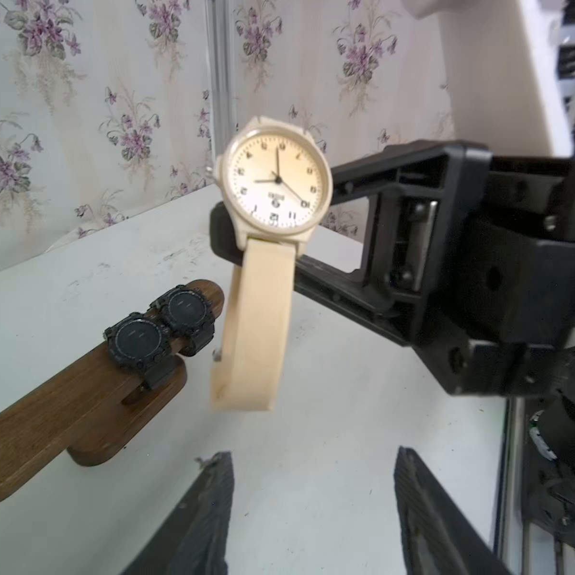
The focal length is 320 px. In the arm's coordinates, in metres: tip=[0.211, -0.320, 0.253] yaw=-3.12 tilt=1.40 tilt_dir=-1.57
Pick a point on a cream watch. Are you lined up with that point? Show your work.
Cream watch: at (276, 179)
Spot straight below the gripper: below the picture
Error right in the picture ≈ -0.018 m
Error up in the picture ≈ 0.044 m
Picture right, in the arm's axes = (cos(yaw), sin(yaw)) = (cos(-3.12), sin(-3.12)) = (-1.000, -0.022)
Picture up, in the arm's axes = (-sin(yaw), cos(yaw)) = (0.022, -1.000)
Move = error right × picture right + error up × picture up = -0.018 × (-1.000, -0.022) + 0.044 × (0.022, -1.000) = (0.019, -0.044) m
Target = tip + move = (0.211, -0.320) + (0.019, -0.044) = (0.230, -0.364) m
Length of the move = √(0.019² + (-0.044)²) = 0.048 m
Lined up (within 0.02 m)? 0.048 ≥ 0.02, so no
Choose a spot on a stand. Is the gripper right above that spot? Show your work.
Stand: at (28, 427)
Spot straight below the gripper: below the picture
Error right in the picture ≈ -0.202 m
Error up in the picture ≈ 0.090 m
Picture right, in the arm's axes = (cos(yaw), sin(yaw)) = (cos(-3.12), sin(-3.12)) = (-1.000, -0.022)
Picture up, in the arm's axes = (-sin(yaw), cos(yaw)) = (0.022, -1.000)
Move = error right × picture right + error up × picture up = -0.202 × (-1.000, -0.022) + 0.090 × (0.022, -1.000) = (0.204, -0.086) m
Target = tip + move = (0.211, -0.320) + (0.204, -0.086) = (0.415, -0.406) m
Length of the move = √(0.204² + (-0.086)²) = 0.221 m
Lined up (within 0.02 m)? 0.221 ≥ 0.02, so no
